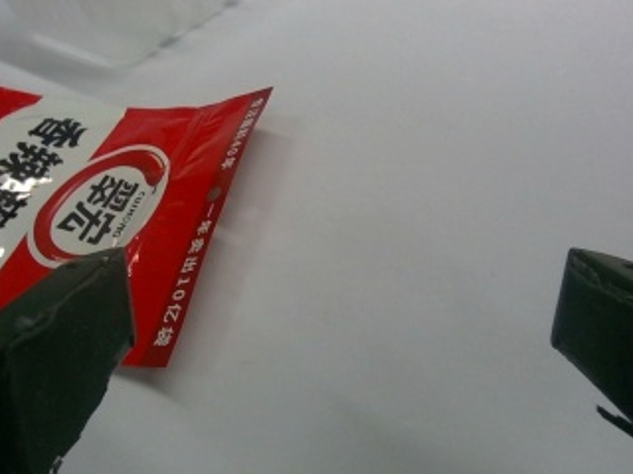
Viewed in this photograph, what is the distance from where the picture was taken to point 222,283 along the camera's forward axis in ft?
0.619

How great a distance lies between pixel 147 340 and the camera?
6.24 inches

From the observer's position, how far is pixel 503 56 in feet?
1.001

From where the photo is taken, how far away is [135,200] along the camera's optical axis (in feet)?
0.707

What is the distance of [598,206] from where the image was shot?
0.215 metres

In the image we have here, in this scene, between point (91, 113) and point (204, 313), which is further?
point (91, 113)

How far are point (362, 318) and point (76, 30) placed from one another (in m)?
0.341

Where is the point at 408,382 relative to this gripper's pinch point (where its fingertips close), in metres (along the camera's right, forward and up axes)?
(0.029, 0.049, -0.048)

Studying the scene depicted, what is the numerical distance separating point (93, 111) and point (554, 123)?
11.07 inches

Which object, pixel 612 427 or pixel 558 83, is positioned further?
pixel 558 83

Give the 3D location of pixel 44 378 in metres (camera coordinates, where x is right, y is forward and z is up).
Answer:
(-0.039, 0.060, -0.020)

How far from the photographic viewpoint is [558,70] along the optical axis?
0.293m

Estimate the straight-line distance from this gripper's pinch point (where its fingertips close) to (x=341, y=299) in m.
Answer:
0.074

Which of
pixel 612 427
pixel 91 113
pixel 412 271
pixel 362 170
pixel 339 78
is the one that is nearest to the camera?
pixel 612 427

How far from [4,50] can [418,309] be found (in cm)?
36.8

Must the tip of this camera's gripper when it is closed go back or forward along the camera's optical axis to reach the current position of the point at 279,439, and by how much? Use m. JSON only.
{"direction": "forward", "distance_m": 0.036}

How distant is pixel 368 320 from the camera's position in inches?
6.97

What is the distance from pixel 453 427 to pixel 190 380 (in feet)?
0.319

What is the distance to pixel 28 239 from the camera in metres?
0.199

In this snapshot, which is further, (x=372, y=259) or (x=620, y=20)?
(x=620, y=20)

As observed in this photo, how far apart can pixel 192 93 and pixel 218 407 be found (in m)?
0.208

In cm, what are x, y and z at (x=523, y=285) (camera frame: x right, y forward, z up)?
(8.9, 18.7, -2.1)

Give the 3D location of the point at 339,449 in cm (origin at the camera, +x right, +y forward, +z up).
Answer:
(0.8, 14.7, -7.3)

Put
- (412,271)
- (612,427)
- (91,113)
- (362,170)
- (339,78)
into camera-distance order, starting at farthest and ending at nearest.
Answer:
(339,78) > (91,113) > (362,170) > (412,271) > (612,427)

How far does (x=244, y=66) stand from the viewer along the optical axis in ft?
0.995

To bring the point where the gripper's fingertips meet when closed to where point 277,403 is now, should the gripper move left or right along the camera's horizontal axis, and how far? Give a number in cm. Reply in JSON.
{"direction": "left", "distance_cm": 2.0}

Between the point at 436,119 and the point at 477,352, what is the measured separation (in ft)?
0.488
